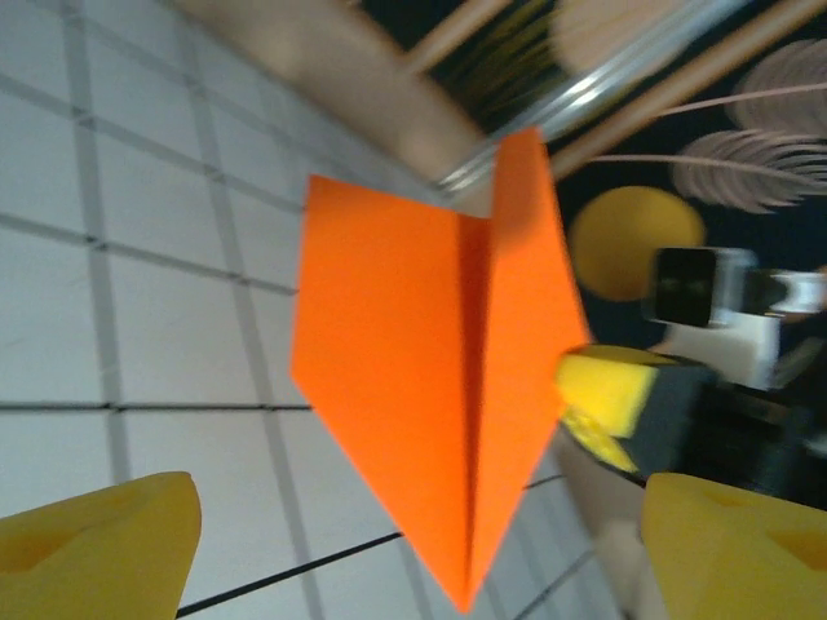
**Please check if the fingers are aligned to the orange paper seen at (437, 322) within 0.8 inches.
Options: Yes | No**
No

**Is the orange paper still farther away than 11 inches along the line the tool tip is pointing?
Options: No | Yes**
No

